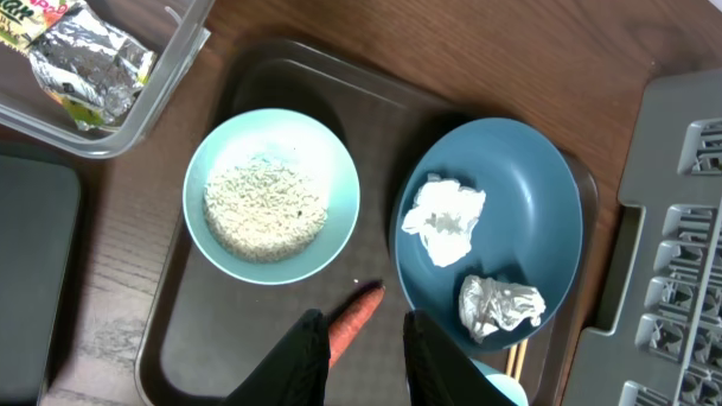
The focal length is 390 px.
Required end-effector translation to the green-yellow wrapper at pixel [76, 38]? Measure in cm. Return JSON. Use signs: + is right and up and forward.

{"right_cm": -18.5, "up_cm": 5.3, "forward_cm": 19.4}

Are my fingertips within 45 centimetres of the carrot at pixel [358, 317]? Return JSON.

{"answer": true}

